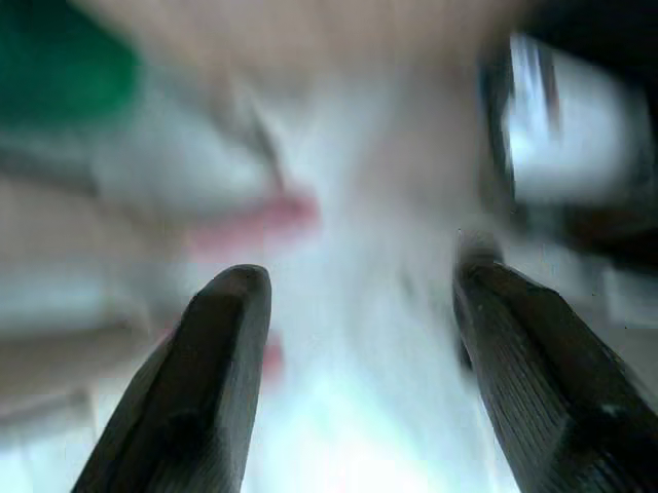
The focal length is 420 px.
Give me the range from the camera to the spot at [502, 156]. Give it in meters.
0.381
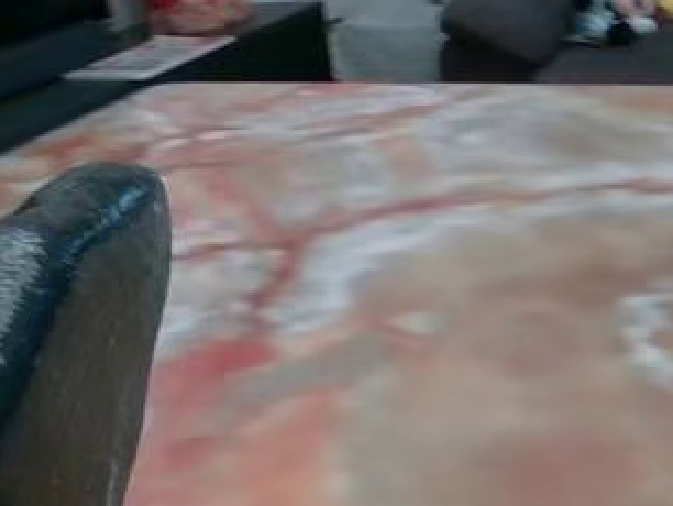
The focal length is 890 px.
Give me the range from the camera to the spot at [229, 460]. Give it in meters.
0.320
